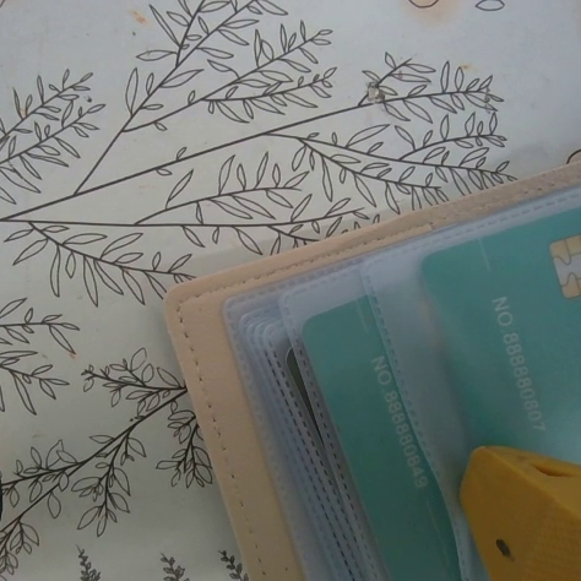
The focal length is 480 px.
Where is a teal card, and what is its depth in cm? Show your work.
Location: (401, 497)
Edge pixels: (348, 465), (416, 440)
Apparent size = √((416 - 348)² + (465 - 440)²) = 72 px
Real size ≈ 1.4 cm
Depth = focal length · real size / apparent size = 480 · 1.4 / 72 = 9.3 cm
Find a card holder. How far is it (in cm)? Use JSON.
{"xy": [406, 272], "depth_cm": 9.2}
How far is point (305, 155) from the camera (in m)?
0.102
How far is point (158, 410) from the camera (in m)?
0.103
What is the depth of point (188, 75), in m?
0.100
